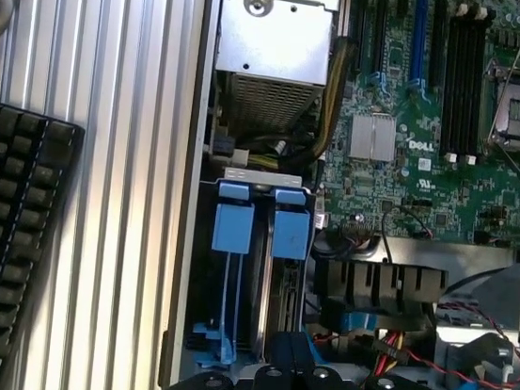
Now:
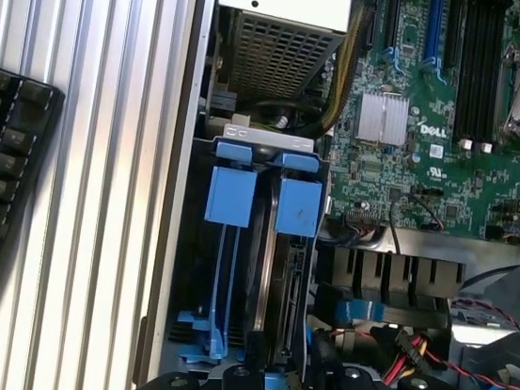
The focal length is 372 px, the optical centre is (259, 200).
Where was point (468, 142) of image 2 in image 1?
[453, 156]
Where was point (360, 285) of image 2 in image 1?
[353, 294]
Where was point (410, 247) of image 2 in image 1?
[402, 254]
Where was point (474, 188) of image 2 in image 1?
[461, 197]
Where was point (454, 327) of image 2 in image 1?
[439, 328]
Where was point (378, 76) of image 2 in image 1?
[367, 98]
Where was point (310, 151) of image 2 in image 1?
[299, 186]
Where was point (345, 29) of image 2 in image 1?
[325, 78]
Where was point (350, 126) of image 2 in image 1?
[343, 146]
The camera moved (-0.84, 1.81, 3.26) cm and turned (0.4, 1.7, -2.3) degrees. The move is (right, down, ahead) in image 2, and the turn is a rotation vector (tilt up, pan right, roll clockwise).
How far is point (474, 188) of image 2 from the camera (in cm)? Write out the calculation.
Same point in image 1: (461, 197)
Lens distortion: small
Corrected for the turn = (461, 197) rotated by (-0.4, -1.7, 2.3) degrees = (447, 207)
Shift in x = 447 - 474 = -27 px
Pixels from centre = 447 - 259 = 188 px
Depth = (focal length * move right - pixels from centre * move ahead) / shift = (372 * (-0.84) - 188 * 3.26) / (-27) = (-312.48 - 612.88) / (-27) = -925.36 / (-27) = 34.3 cm
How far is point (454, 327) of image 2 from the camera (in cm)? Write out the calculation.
Same point in image 1: (439, 328)
Lens distortion: small
Corrected for the turn = (439, 328) rotated by (-0.4, -1.7, 2.3) degrees = (421, 336)
Shift in x = 421 - 454 = -33 px
Pixels from centre = 421 - 259 = 162 px
Depth = (focal length * move right - pixels from centre * move ahead) / shift = (372 * (-0.84) - 162 * 3.26) / (-33) = (-312.48 - 528.12) / (-33) = -840.6 / (-33) = 25.5 cm
